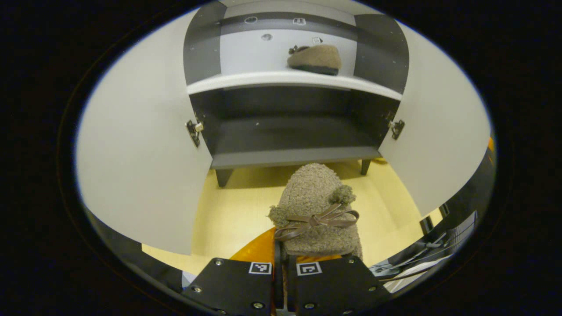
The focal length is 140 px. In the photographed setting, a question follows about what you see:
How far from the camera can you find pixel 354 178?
386 millimetres

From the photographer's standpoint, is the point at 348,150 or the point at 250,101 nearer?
the point at 348,150

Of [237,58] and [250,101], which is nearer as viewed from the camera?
[237,58]

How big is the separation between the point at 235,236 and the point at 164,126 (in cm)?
29.0

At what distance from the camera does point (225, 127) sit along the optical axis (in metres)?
0.40

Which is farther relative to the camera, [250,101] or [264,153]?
[250,101]

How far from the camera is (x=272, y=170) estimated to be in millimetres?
425

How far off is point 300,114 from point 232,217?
0.41 m

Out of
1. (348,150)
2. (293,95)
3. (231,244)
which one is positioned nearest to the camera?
(231,244)

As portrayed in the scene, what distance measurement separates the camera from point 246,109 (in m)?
0.46

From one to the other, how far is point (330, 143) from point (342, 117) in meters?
0.20

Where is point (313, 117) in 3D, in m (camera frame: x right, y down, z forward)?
(0.103, -0.159, 0.437)

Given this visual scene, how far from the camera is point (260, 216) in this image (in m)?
0.31

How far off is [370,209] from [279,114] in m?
0.44

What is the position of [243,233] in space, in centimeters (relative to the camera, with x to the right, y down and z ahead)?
(-8.9, 19.3, 27.6)

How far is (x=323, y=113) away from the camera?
0.46 meters

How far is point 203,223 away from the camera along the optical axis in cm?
28.6

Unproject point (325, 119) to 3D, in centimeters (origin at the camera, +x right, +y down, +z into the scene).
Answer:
(14.5, -15.5, 43.3)

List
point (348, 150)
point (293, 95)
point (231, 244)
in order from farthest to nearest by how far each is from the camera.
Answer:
1. point (293, 95)
2. point (348, 150)
3. point (231, 244)

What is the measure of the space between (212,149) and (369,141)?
425 millimetres

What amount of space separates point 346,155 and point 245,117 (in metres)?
0.34

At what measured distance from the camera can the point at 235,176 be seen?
0.41m

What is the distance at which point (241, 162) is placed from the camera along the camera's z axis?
29.2cm
